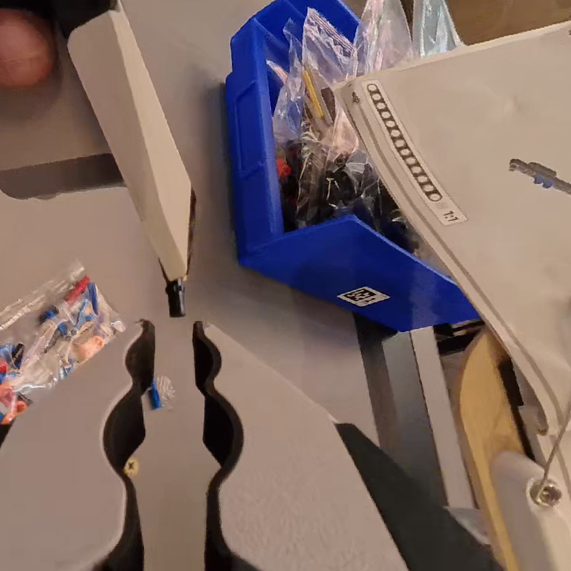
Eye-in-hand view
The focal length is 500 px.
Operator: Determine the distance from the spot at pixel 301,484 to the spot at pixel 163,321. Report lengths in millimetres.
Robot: 262 mm
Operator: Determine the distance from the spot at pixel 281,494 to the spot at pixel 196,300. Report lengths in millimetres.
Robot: 290 mm
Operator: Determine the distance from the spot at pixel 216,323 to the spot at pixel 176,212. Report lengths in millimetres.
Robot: 235 mm
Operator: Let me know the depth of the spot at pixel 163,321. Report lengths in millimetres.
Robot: 327 mm
